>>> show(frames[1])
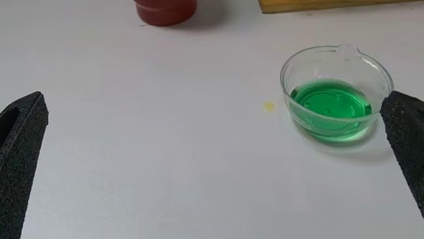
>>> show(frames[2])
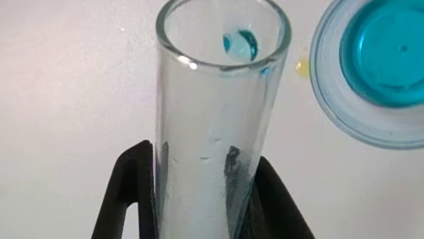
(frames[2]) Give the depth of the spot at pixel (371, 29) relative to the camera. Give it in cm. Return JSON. {"value_cm": 29.6}
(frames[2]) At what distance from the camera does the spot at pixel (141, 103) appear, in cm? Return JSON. {"value_cm": 34.3}
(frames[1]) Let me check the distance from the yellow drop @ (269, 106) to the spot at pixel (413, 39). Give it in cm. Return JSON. {"value_cm": 17.7}
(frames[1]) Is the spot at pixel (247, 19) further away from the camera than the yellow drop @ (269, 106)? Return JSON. {"value": true}
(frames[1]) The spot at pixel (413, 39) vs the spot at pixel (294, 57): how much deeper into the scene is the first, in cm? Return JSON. {"value_cm": 7.8}
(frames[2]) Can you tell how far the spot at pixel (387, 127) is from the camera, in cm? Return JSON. {"value_cm": 28.1}
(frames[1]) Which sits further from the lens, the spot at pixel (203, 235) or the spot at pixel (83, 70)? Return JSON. {"value": "spot at pixel (83, 70)"}
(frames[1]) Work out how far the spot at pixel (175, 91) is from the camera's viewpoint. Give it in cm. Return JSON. {"value_cm": 40.6}
